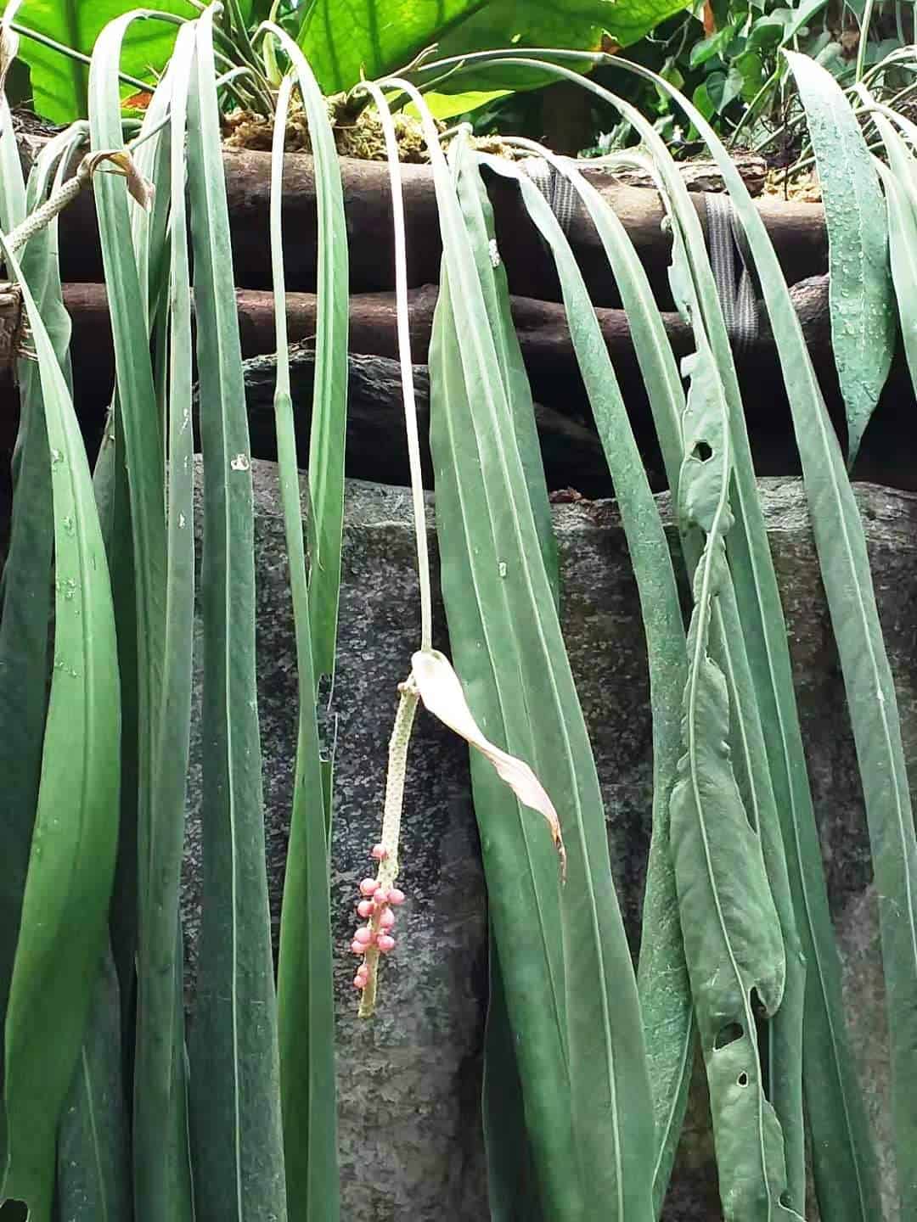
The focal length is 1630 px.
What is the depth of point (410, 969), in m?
1.141
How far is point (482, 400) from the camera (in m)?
1.074
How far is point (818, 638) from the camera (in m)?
1.251
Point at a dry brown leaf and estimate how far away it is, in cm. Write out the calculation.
Location: (464, 725)
Edges: (413, 657), (565, 871)
Size in the image = √((565 − 413)² + (871 − 657)²) = 262 px
Real size ≈ 13.9 cm
Distance from the camera = focal length × real size ÷ size in the image = 1630 × 13.9 ÷ 262 = 86.5 cm
